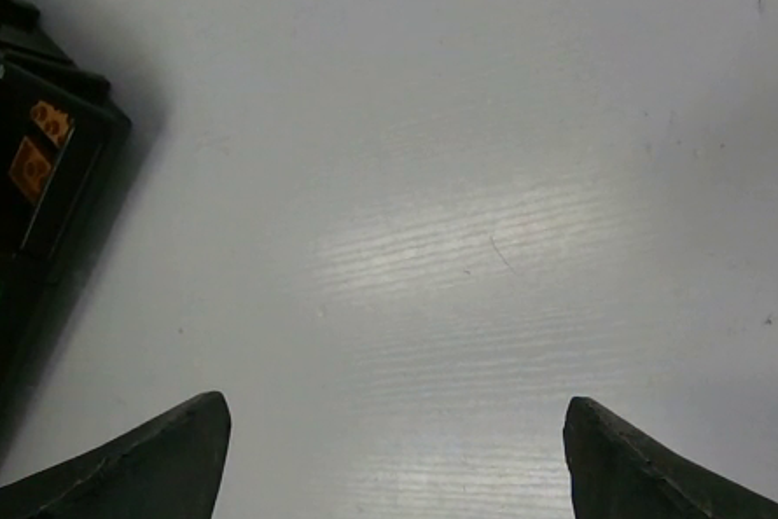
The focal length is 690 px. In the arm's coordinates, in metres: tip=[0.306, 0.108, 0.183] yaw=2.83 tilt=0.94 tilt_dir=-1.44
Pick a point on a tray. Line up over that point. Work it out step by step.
Tray: at (72, 86)
Where the gripper would land: (609, 351)
Offset right in the image: about -0.304 m
Offset up in the image: about 0.145 m
Image right, in the arm's axes = (cos(yaw), sin(yaw)) = (cos(2.83), sin(2.83)) = (-0.952, 0.307)
Image up, in the arm's axes = (-sin(yaw), cos(yaw)) = (-0.307, -0.952)
Move = offset right * image right + offset up * image up = -0.304 * (-0.952, 0.307) + 0.145 * (-0.307, -0.952) = (0.245, -0.231) m
Target = tip + move = (0.306, 0.108) + (0.245, -0.231) = (0.551, -0.123) m
Distance to move = sqrt(0.245^2 + (-0.231)^2) = 0.337 m
Lined up already (within 0.02 m)? 0.337 >= 0.02, so no
